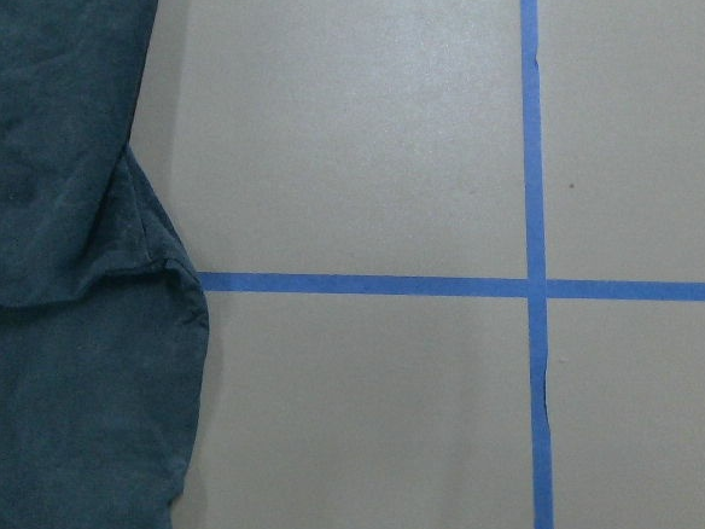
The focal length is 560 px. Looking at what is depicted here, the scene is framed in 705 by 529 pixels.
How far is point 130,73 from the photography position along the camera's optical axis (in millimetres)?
299

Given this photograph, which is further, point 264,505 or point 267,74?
point 267,74

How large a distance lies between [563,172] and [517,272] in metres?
0.062

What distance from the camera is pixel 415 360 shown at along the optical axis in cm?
28.9

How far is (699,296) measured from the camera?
0.982 ft

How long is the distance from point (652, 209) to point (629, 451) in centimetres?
12.9

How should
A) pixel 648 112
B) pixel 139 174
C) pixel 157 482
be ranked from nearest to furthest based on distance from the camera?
pixel 157 482, pixel 139 174, pixel 648 112

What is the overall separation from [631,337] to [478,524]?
0.125m

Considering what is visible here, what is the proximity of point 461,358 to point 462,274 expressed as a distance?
0.044m

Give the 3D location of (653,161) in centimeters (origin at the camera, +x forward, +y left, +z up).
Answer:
(31.0, -16.7, 5.7)

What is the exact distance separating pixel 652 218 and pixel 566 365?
0.095 m

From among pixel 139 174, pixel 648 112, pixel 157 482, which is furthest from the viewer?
pixel 648 112

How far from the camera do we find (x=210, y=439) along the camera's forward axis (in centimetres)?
27.9

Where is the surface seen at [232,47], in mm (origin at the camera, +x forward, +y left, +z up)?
(312, 68, 122)

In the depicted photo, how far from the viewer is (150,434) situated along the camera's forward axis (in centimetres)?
27.4

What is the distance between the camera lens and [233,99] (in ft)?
1.009

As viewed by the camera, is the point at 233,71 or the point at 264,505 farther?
the point at 233,71

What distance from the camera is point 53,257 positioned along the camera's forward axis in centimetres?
27.4

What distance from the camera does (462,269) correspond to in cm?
29.7

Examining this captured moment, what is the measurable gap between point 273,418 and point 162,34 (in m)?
0.221

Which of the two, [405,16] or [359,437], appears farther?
[405,16]

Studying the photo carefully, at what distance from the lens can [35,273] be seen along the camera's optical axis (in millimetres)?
273

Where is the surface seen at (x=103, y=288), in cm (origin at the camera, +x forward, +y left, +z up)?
(28.5, 12.8, -1.2)
